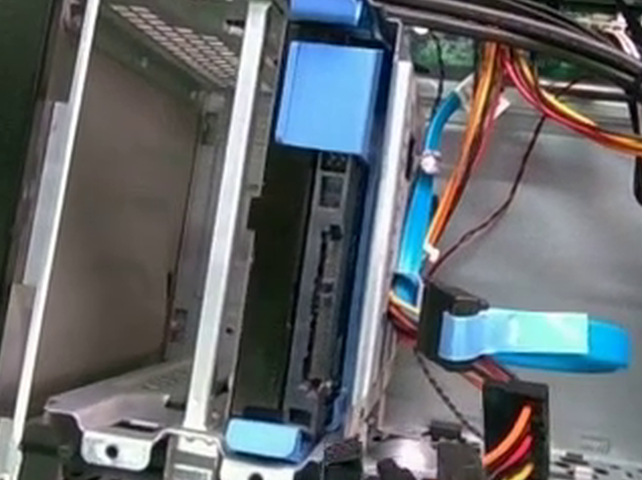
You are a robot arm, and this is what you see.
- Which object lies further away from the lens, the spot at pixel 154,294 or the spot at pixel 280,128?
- The more distant is the spot at pixel 154,294.
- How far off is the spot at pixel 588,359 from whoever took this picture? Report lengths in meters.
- Maybe 0.164 m.
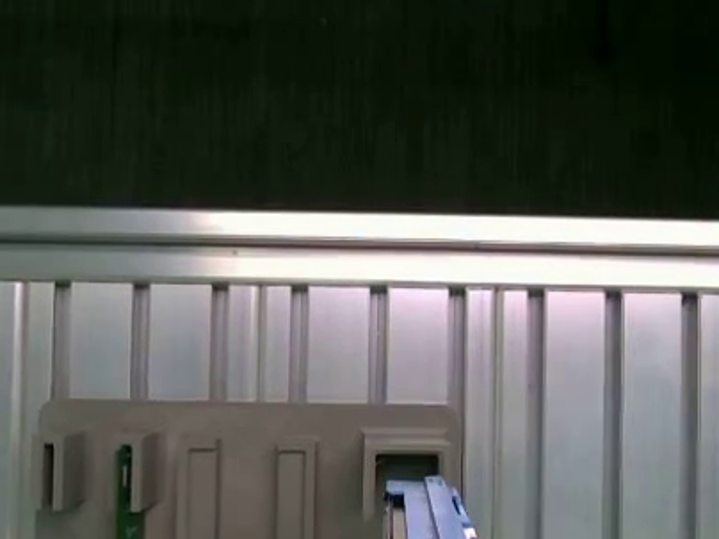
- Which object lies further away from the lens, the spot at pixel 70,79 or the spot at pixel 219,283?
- The more distant is the spot at pixel 70,79.
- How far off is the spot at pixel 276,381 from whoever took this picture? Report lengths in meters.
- Maybe 0.349 m.
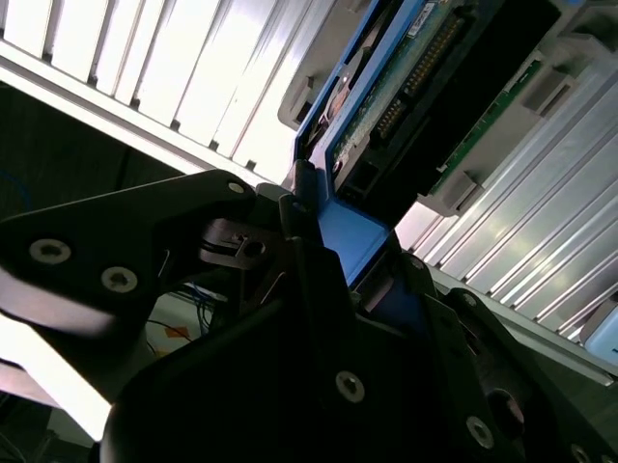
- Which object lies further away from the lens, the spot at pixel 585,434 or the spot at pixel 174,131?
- The more distant is the spot at pixel 174,131.
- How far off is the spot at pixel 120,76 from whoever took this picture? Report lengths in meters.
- Maybe 0.338 m.
